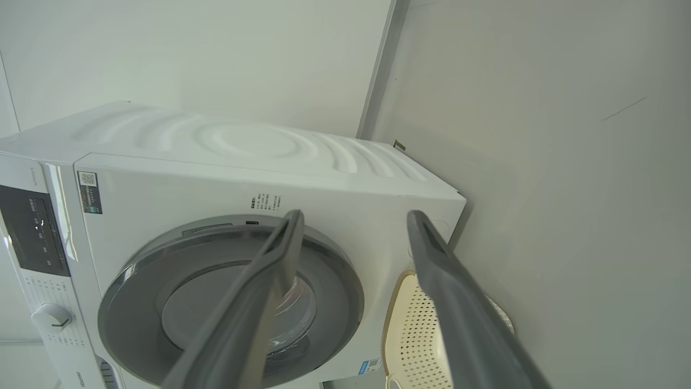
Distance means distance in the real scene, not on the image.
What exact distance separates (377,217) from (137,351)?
473mm

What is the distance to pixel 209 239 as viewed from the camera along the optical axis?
0.383m

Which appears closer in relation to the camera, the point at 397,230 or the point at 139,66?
the point at 397,230

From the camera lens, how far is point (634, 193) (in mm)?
308

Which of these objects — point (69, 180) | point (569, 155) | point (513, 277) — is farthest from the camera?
point (513, 277)

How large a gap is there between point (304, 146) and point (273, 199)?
0.212 meters

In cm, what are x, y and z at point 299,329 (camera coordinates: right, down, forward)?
(-10.1, 30.3, 59.1)

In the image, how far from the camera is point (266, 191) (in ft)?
1.320

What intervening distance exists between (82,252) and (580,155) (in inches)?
28.97

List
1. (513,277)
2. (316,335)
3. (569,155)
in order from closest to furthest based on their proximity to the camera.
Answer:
(569,155)
(513,277)
(316,335)

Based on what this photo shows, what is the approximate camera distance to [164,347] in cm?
48.6

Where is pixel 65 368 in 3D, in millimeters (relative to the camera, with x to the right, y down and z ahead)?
(-514, 321, 453)

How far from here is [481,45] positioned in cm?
58.5

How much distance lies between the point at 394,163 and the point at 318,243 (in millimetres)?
287

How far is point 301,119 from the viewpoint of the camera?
0.929m

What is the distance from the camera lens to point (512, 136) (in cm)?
48.7

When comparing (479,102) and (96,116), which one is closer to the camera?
(96,116)

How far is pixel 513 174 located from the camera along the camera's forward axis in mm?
477

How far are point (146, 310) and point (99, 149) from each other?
26.7 centimetres

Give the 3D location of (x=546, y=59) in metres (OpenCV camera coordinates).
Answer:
(0.344, -0.230, 0.439)

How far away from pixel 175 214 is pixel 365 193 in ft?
0.954

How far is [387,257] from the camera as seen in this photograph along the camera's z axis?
53.3cm
